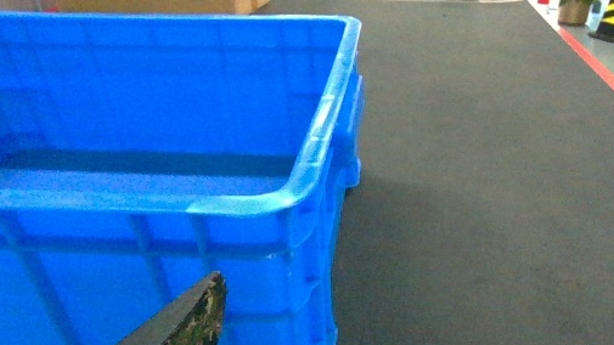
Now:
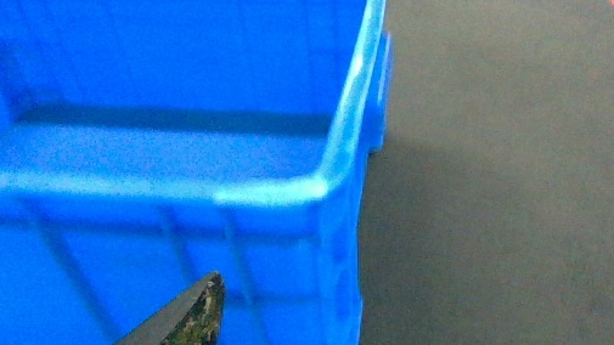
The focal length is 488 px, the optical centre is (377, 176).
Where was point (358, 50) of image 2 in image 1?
[329, 85]
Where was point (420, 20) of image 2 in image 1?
[396, 70]
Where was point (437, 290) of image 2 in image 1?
[411, 319]
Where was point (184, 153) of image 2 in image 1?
[164, 194]
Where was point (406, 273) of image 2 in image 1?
[381, 303]
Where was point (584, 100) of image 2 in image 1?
[552, 140]
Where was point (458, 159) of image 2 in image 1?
[433, 196]
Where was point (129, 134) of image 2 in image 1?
[110, 176]
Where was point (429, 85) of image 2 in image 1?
[405, 129]
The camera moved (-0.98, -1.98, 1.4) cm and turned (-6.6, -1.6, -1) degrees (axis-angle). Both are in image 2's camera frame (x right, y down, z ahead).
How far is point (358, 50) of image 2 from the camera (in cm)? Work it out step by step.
Match in image 1: (329, 85)
Lens distortion: small
Without the rotation = (329, 85) rotated by (6.6, 1.6, 1) degrees = (344, 25)
Parallax in y = 25 - 50 = -25 px
Pixels from centre = 25 - 176 = -151 px
Depth = (focal length * move down - pixels from centre * move ahead) / parallax = (488 * (-1.98) - (-151) * 1.4) / (-25) = (-966.24 - (-211.4)) / (-25) = -754.84 / (-25) = 30.2 cm
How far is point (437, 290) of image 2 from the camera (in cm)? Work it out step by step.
Match in image 1: (411, 319)
Lens distortion: small
Without the rotation = (411, 319) rotated by (6.6, 1.6, 1) degrees = (422, 261)
Parallax in y = 261 - 290 = -29 px
Pixels from centre = 261 - 176 = 85 px
Depth = (focal length * move down - pixels from centre * move ahead) / parallax = (488 * (-1.98) - 85 * 1.4) / (-29) = (-966.24 - 119) / (-29) = -1085.24 / (-29) = 37.4 cm
